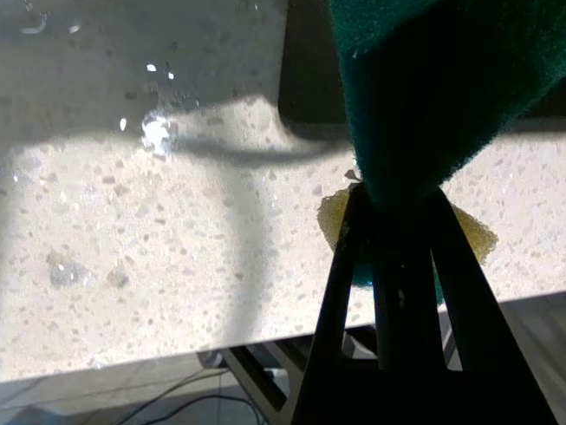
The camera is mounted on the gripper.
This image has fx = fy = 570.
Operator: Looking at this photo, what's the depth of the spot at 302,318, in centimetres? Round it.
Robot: Looks like 25 cm.
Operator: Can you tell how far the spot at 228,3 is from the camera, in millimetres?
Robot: Its depth is about 155 mm.
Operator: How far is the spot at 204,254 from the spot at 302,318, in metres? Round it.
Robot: It comes to 0.06 m.
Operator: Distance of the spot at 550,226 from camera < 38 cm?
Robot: yes
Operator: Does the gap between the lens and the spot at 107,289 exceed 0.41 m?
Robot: no
